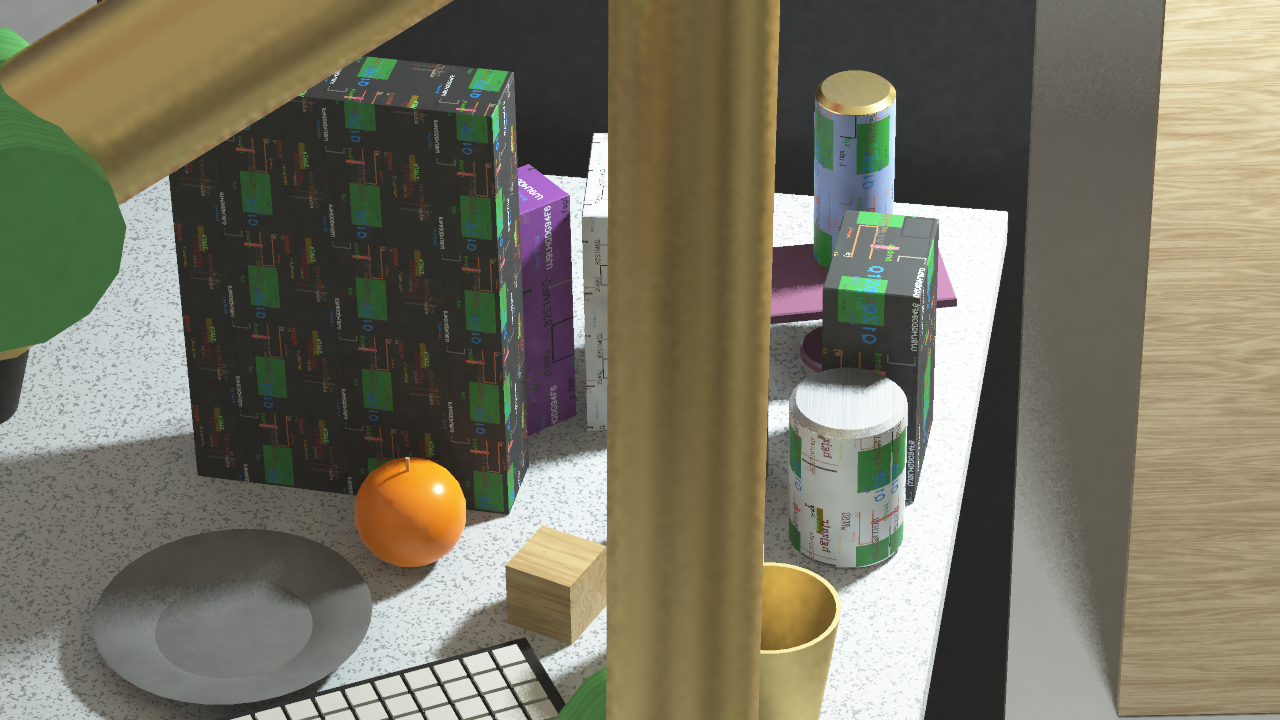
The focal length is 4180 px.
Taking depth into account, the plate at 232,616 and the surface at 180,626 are 3 cm apart.
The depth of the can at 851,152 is 273 cm.
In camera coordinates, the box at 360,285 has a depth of 262 cm.
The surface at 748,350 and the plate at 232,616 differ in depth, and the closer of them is the surface at 748,350.
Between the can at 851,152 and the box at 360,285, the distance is 35 cm.
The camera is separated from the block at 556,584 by 257 cm.
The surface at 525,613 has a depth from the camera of 260 cm.
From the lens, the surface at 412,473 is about 263 cm away.
